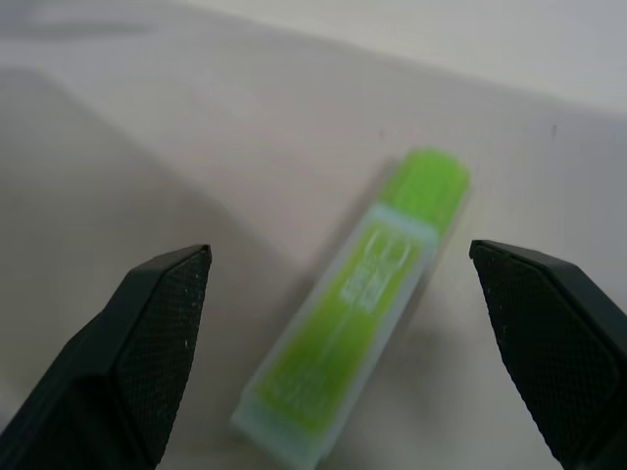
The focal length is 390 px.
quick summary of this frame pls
A blurry view of a slim bright green item with a translucent section, lying on a pale surface between two black gripper fingers.
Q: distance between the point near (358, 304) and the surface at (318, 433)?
Best guess: 3.7 centimeters.
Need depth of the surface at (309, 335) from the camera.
11.1 centimeters.
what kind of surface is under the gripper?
a plain pale grey surface
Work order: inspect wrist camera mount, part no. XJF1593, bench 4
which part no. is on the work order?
The part number is XJF1593.
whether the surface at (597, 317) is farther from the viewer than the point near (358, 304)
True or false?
false
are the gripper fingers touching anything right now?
No, there's a gap between each finger and the object.
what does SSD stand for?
solid-state drive
